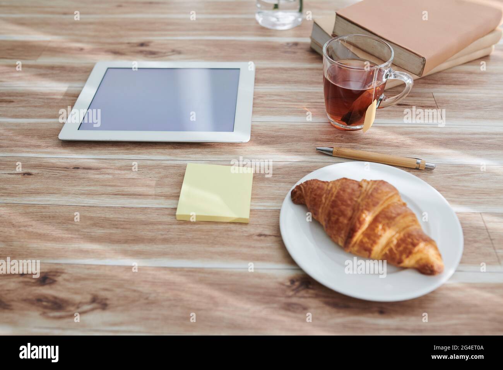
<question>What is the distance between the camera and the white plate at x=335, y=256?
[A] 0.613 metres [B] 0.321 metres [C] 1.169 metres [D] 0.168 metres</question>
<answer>A</answer>
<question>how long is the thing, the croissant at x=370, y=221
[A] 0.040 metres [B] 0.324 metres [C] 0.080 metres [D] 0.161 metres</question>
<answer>D</answer>
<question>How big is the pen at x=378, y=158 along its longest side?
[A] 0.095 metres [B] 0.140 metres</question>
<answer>B</answer>
